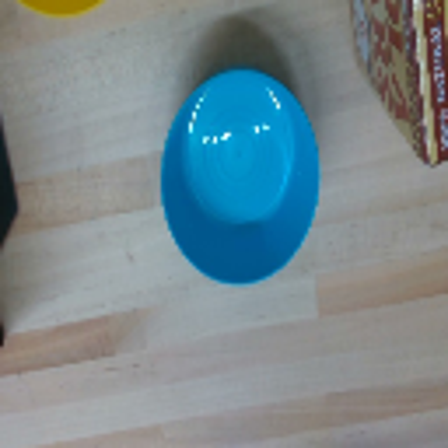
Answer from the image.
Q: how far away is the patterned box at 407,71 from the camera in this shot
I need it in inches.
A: Approx. 9.1 inches.
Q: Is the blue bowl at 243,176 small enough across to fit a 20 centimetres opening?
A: Yes.
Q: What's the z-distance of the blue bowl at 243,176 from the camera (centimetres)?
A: Approx. 36.3 centimetres.
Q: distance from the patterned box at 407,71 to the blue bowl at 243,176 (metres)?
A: Approx. 0.158 metres.
